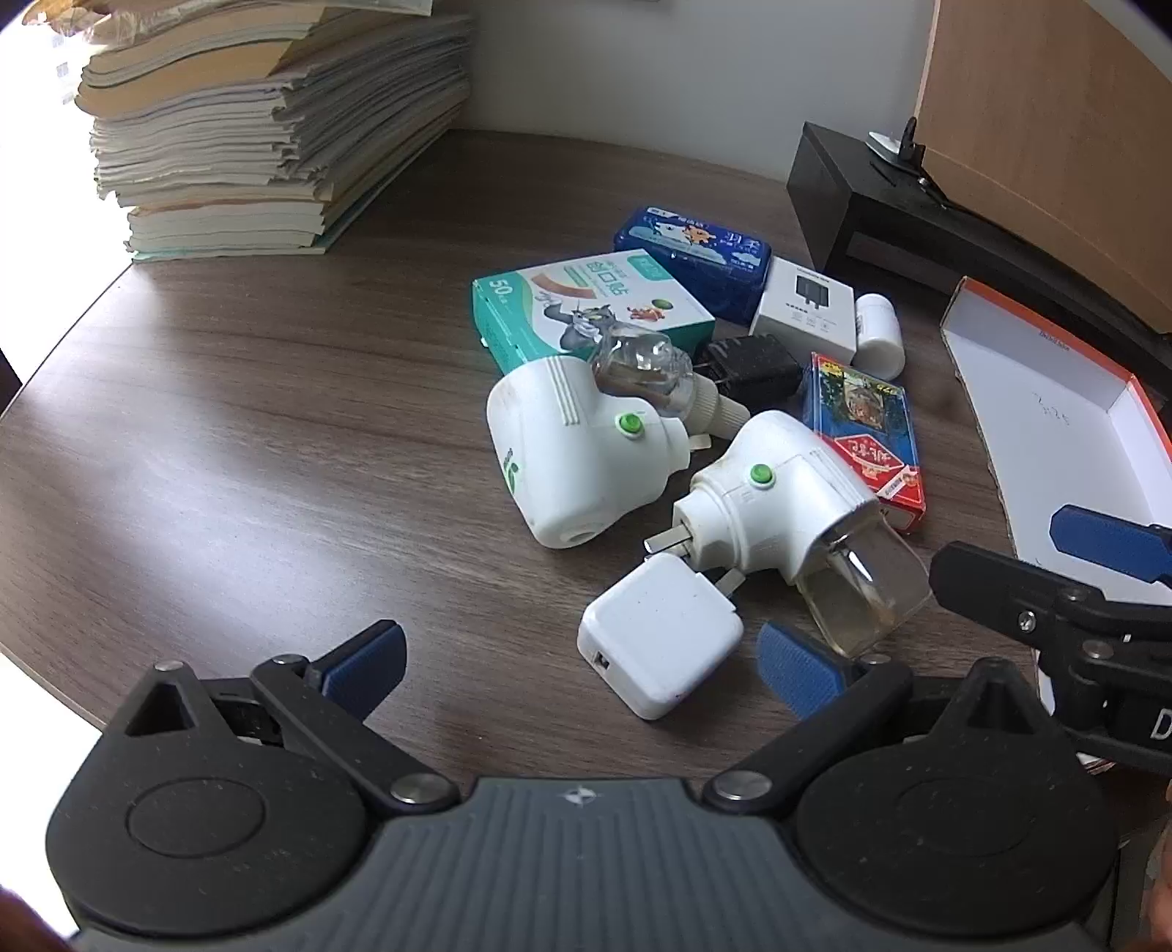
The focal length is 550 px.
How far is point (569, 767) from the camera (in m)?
0.159
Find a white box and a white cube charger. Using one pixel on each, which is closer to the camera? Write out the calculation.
White box: pixel (807, 309), depth ≈ 27.2 cm
White cube charger: pixel (661, 629), depth ≈ 16.1 cm
Compare the depths: 16.1 < 27.2
Closer: white cube charger
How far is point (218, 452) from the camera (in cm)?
21.4
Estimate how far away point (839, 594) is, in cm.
17.7
